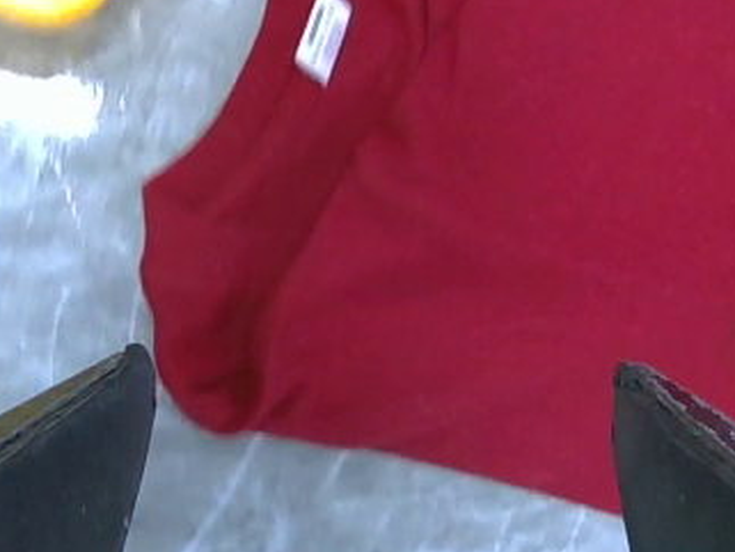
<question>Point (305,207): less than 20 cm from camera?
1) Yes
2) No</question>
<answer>2</answer>
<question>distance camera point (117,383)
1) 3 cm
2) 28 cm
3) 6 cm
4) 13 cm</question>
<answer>4</answer>
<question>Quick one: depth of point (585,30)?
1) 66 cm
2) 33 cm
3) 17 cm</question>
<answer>2</answer>
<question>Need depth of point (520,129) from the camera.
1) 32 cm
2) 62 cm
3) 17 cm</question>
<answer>1</answer>
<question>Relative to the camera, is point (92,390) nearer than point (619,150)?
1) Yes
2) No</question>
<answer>1</answer>
